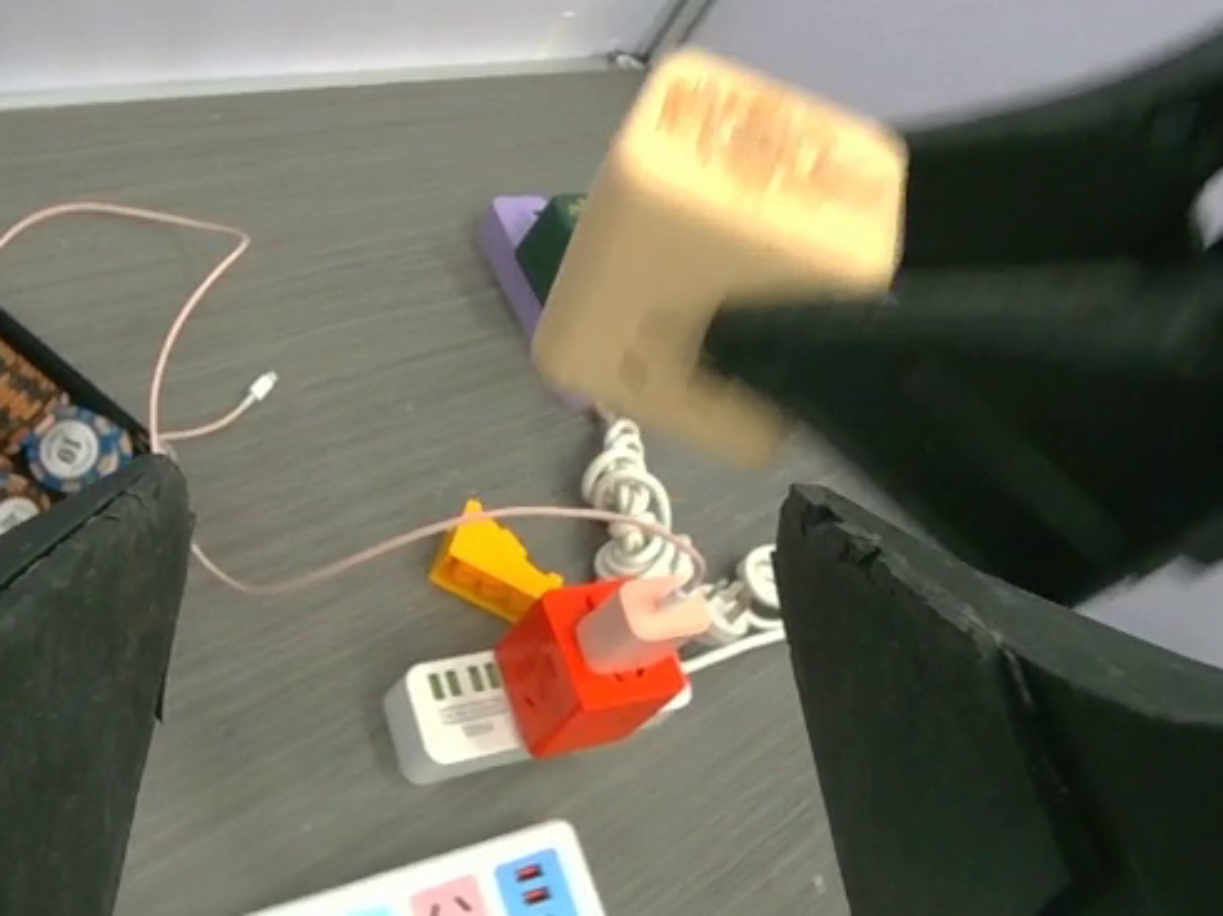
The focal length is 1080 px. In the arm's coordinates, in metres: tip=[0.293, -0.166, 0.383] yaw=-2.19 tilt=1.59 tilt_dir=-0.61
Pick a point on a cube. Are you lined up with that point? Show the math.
Cube: pixel (722, 250)
Going straight down, the gripper lands: below the image
Offset right in the image ≈ 0.041 m
Offset up in the image ≈ 0.058 m
Image right, in the arm's axes = (cos(yaw), sin(yaw)) = (cos(-2.19), sin(-2.19)) = (-0.580, -0.814)
Image up, in the arm's axes = (-sin(yaw), cos(yaw)) = (0.814, -0.580)
Move = offset right * image right + offset up * image up = 0.041 * (-0.580, -0.814) + 0.058 * (0.814, -0.580) = (0.023, -0.067) m
Goal = tip + move = (0.293, -0.166) + (0.023, -0.067) = (0.316, -0.233) m
Length of the move = sqrt(0.023^2 + (-0.067)^2) = 0.071 m
Lined up (within 0.02 m)? 0.071 >= 0.02, so no
